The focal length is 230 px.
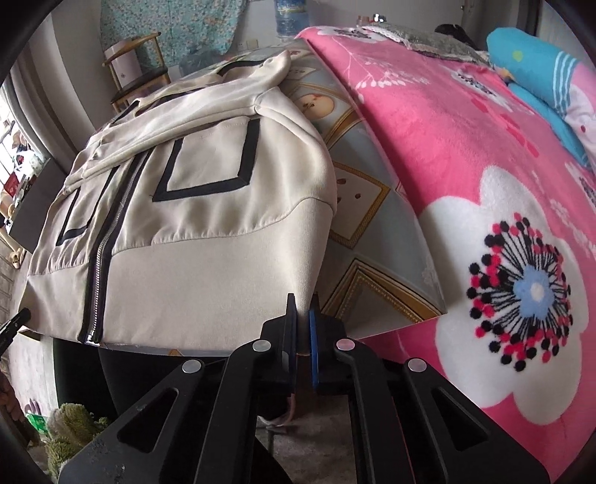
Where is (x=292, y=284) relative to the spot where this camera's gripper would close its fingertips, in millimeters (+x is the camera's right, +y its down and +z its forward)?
(-7, -13, 5)

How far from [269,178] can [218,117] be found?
0.471ft

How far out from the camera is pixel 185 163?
0.765ft

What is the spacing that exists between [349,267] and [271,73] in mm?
344

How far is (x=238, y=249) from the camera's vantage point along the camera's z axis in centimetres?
16.9

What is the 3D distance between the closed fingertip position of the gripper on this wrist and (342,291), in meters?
0.034

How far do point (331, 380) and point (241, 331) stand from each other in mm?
88

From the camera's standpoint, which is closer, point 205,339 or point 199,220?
point 205,339

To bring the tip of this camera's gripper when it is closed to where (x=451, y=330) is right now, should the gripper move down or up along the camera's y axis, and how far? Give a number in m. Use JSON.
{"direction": "down", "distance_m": 0.044}

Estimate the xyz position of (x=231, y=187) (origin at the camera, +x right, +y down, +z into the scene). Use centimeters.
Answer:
(-6.8, -5.3, 20.3)

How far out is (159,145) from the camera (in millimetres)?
260

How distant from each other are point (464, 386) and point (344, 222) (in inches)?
7.85

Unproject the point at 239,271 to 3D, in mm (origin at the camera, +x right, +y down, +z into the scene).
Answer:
(-46, 19, 160)

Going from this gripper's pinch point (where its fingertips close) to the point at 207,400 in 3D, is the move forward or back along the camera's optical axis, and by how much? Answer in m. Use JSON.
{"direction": "back", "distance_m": 0.072}

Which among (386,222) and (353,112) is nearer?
(386,222)

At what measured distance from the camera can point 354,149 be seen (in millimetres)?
212

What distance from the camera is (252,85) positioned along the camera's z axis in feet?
0.920

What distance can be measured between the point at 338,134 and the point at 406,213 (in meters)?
0.111

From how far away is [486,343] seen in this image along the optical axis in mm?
145

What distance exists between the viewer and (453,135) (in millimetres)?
200

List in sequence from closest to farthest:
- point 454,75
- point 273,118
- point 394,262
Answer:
point 394,262
point 273,118
point 454,75

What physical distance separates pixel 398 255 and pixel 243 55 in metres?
0.665

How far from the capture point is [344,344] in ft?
0.255

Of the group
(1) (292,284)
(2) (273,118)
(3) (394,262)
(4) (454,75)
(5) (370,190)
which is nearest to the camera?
(1) (292,284)

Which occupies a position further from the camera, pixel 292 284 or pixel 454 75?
pixel 454 75

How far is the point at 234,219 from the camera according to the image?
0.183 metres

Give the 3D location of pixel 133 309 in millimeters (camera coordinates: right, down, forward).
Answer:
(-145, 56, 149)
